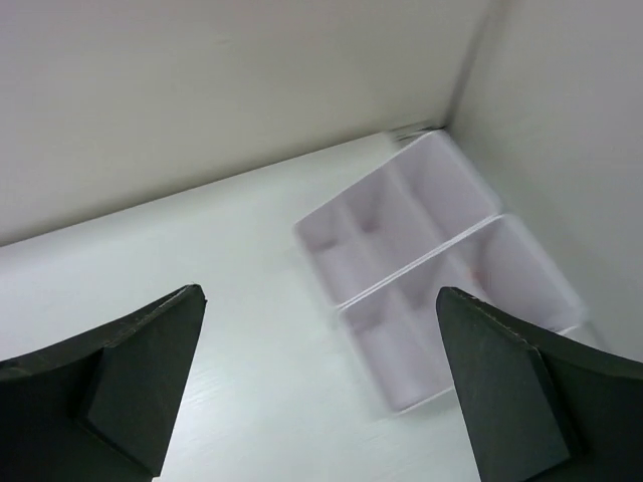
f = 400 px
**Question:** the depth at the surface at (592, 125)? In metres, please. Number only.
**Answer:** 0.371

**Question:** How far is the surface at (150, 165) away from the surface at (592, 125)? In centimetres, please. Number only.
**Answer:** 45.1

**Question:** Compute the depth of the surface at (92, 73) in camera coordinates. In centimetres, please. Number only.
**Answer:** 32.4

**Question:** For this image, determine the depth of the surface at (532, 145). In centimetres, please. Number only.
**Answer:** 44.6

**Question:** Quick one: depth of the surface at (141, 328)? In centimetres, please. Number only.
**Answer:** 10.1

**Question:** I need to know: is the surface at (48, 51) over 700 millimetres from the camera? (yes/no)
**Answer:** no

